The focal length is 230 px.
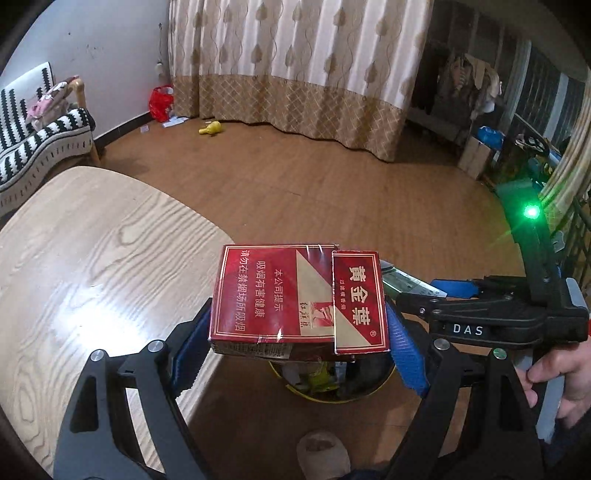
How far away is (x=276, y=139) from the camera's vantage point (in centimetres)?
143.9

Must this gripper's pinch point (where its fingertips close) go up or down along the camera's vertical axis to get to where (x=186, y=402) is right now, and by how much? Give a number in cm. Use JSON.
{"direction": "down", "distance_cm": 6.9}

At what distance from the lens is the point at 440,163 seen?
1719mm

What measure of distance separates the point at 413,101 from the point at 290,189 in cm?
172.2

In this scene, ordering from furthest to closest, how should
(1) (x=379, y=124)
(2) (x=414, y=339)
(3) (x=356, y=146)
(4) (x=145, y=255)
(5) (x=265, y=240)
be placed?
(3) (x=356, y=146)
(1) (x=379, y=124)
(5) (x=265, y=240)
(4) (x=145, y=255)
(2) (x=414, y=339)

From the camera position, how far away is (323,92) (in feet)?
4.127

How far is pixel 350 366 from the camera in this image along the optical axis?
483 mm

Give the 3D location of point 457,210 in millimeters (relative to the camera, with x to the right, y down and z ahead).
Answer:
(1031, -180, 1175)

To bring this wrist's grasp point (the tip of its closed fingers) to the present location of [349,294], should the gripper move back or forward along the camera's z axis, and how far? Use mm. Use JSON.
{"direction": "back", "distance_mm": 33}

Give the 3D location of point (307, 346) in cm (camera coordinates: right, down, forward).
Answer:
(0.4, 4.5, 8.7)

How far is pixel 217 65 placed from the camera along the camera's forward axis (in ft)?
4.211

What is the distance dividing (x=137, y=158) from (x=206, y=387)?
152.5cm

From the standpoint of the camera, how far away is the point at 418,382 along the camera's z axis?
6.0 cm

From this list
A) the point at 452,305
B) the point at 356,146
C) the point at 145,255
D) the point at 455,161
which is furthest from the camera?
the point at 455,161

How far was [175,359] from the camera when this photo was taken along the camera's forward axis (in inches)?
2.52

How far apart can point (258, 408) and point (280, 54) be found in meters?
1.811

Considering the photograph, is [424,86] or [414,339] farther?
[424,86]

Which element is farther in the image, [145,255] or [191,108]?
[191,108]

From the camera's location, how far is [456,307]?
0.372 feet

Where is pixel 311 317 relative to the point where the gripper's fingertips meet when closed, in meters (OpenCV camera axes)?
(0.006, -0.002, -0.040)

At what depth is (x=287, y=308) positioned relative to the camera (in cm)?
9.2

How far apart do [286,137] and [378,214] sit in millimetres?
889

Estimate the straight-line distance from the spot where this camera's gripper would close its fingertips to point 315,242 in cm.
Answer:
69.4

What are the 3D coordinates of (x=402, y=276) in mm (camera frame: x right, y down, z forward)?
(112, 40, 221)

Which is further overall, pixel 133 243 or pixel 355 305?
pixel 133 243

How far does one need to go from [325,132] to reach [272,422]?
1623mm

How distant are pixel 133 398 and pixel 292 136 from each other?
1.655 metres
